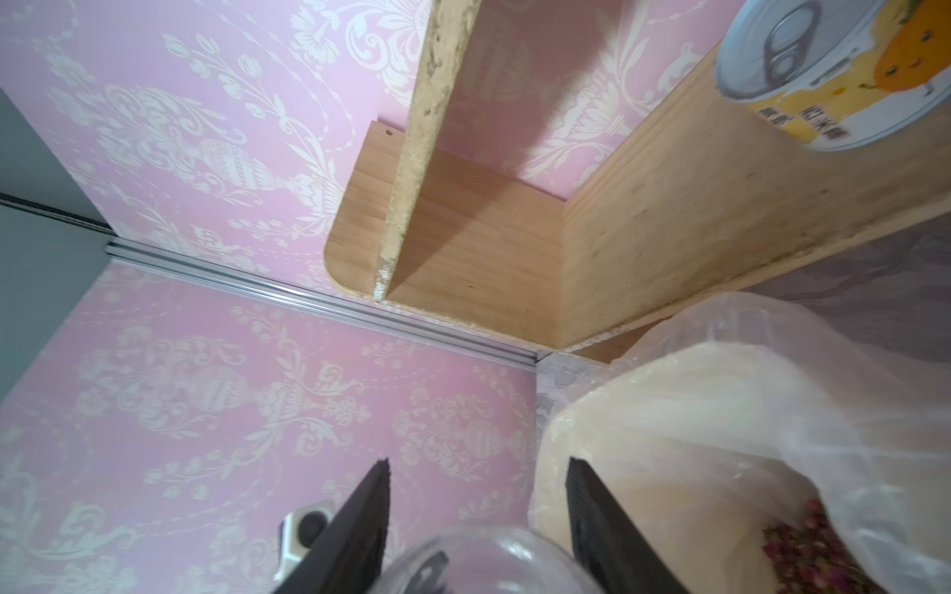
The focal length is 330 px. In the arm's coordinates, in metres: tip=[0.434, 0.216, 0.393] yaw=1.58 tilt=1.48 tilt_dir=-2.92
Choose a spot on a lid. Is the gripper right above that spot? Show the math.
Lid: pixel (784, 33)
Where the gripper would land: (853, 559)
Gap right in the picture: about 0.137 m (as if seen from straight overhead; perspective puts the point's pixel left of the landing spot)
Gap up in the picture: about 0.153 m
Picture right, in the arm's axes = (cos(yaw), sin(yaw)) = (cos(1.58), sin(1.58)) = (-0.009, 1.000)
Picture up, in the arm's axes = (-sin(yaw), cos(yaw)) = (-1.000, -0.009)
Move = gap right * picture right + gap up * picture up = 0.137 * (-0.009, 1.000) + 0.153 * (-1.000, -0.009) = (-0.154, 0.136) m
Goal = tip + move = (0.434, 0.216) + (-0.154, 0.136) = (0.280, 0.352) m
Length of the move = sqrt((-0.154)^2 + 0.136^2) = 0.205 m
Lined up (within 0.02 m)? 0.205 >= 0.02, so no
